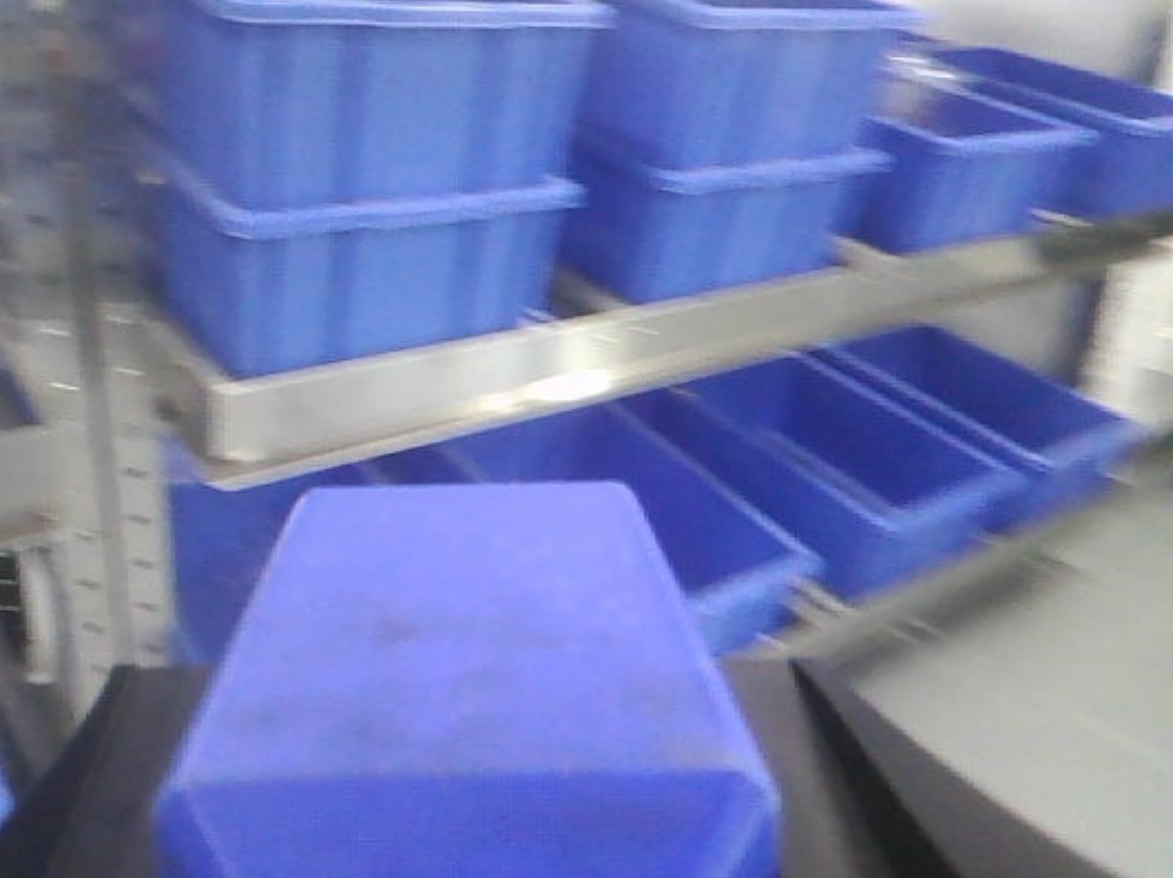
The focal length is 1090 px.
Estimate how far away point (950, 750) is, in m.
2.123
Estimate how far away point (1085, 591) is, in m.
2.664
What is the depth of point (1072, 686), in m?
2.329
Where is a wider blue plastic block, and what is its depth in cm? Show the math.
Pixel: (472, 779)
Endpoints: (184, 745), (753, 745)
Size in pixels = 753 - 184 = 569 px
Real size ≈ 4.1 cm
Distance from the camera = focal length × real size / size in pixels = 1090 × 4.1 / 569 = 7.9 cm
